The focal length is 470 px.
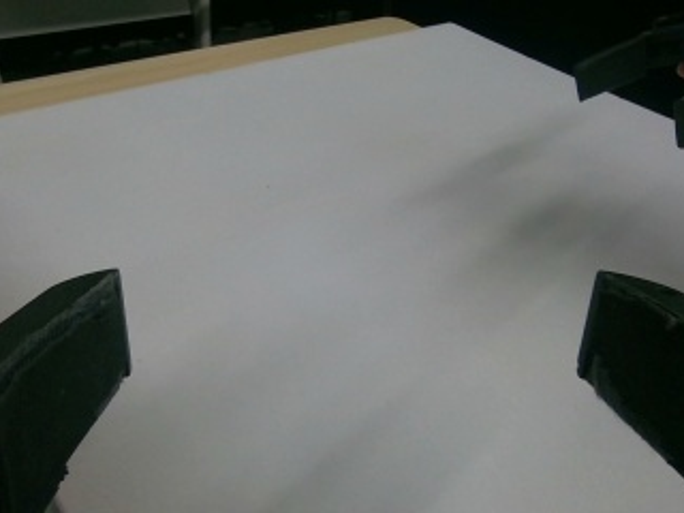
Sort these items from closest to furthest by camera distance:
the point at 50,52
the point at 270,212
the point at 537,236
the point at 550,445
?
1. the point at 550,445
2. the point at 270,212
3. the point at 537,236
4. the point at 50,52

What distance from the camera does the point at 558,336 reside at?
0.277 m

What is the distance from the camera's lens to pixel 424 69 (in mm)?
524

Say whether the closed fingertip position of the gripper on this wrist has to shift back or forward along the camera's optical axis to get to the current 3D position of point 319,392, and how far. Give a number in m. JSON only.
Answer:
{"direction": "forward", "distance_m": 0.109}

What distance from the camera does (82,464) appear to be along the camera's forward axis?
0.589ft

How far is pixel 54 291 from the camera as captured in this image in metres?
0.070

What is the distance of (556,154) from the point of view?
0.437 m

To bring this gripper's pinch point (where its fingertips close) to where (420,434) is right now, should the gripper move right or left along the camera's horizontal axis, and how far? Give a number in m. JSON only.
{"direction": "right", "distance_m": 0.034}

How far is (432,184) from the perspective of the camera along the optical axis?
0.368 metres

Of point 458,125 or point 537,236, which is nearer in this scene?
point 537,236

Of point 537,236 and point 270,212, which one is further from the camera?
point 537,236

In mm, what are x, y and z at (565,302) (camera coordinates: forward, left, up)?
(299, -139, -29)

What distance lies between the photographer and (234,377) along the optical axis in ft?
0.722

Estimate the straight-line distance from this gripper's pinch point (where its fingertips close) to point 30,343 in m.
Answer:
0.071

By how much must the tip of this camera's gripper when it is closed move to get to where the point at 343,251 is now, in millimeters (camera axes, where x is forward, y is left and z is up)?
(183, 2, 11)

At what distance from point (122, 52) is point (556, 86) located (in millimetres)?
1827

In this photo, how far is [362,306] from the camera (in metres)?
0.267

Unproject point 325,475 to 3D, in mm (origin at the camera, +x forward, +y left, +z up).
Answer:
(196, 7, -93)

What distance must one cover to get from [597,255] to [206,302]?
27.1 cm

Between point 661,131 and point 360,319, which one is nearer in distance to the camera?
point 360,319

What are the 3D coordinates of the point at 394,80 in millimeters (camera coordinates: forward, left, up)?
(491, -54, 185)

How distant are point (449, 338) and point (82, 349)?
220 millimetres

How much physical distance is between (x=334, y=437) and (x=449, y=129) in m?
0.320

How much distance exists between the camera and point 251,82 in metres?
0.436

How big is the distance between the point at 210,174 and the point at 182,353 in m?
0.150

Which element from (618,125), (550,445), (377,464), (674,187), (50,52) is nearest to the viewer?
(377,464)

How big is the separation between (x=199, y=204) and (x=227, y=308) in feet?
0.296
